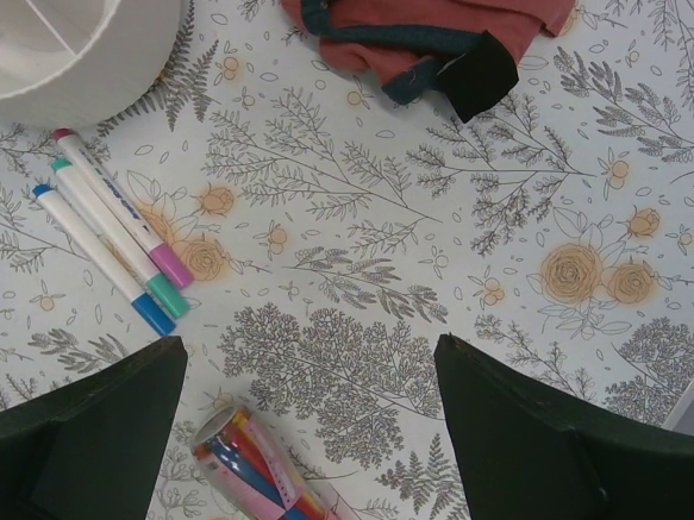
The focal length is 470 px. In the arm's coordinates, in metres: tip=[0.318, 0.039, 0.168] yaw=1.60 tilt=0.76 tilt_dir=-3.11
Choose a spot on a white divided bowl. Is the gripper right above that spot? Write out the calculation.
White divided bowl: at (49, 61)
Going straight down, the gripper lands at: (313, 287)
Gap right in the picture ≈ -0.152 m
Gap up in the picture ≈ 0.134 m
Picture right, in the arm's axes = (cos(yaw), sin(yaw)) = (cos(1.60), sin(1.60)) = (-0.029, 1.000)
Picture up, in the arm's axes = (-sin(yaw), cos(yaw)) = (-1.000, -0.029)
Move = gap right × picture right + gap up × picture up = -0.152 × (-0.029, 1.000) + 0.134 × (-1.000, -0.029) = (-0.130, -0.156) m
Target = tip + move = (0.318, 0.039) + (-0.130, -0.156) = (0.188, -0.117) m
Length of the move = √((-0.130)² + (-0.156)²) = 0.203 m
Lined up (within 0.02 m)? 0.203 ≥ 0.02, so no
